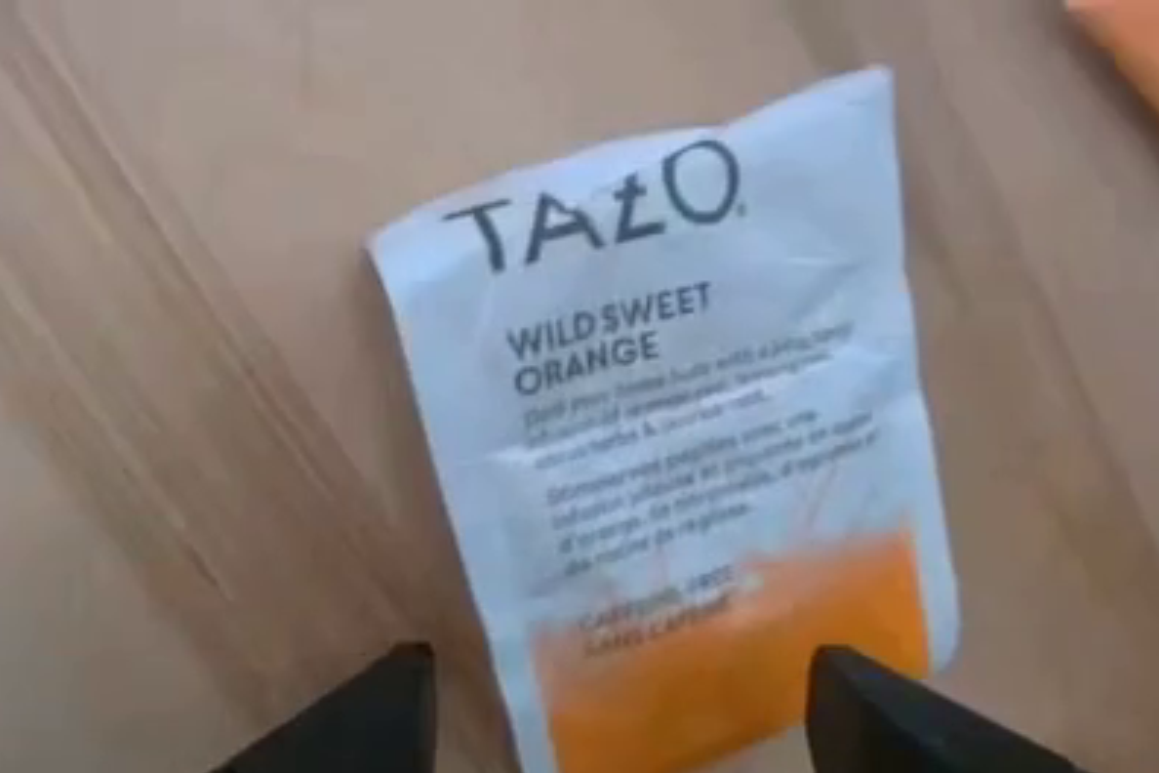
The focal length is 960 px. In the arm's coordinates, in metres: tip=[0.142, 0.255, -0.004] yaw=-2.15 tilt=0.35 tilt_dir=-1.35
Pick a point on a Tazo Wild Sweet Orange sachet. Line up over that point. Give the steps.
Tazo Wild Sweet Orange sachet: at (677, 440)
Spot straight below the gripper: (634, 681)
Offset right in the image ≈ 0.006 m
Offset up in the image ≈ 0.028 m
Image right, in the arm's axes = (cos(yaw), sin(yaw)) = (cos(-2.15), sin(-2.15)) = (-0.547, -0.837)
Image up, in the arm's axes = (-sin(yaw), cos(yaw)) = (0.837, -0.547)
Move = offset right × image right + offset up × image up = 0.006 × (-0.547, -0.837) + 0.028 × (0.837, -0.547) = (0.020, -0.020) m
Goal = tip + move = (0.142, 0.255) + (0.020, -0.020) = (0.162, 0.235) m
Distance to move = √(0.020² + (-0.020)²) = 0.028 m
Lined up to begin with (within 0.02 m)? 0.028 ≥ 0.02, so no
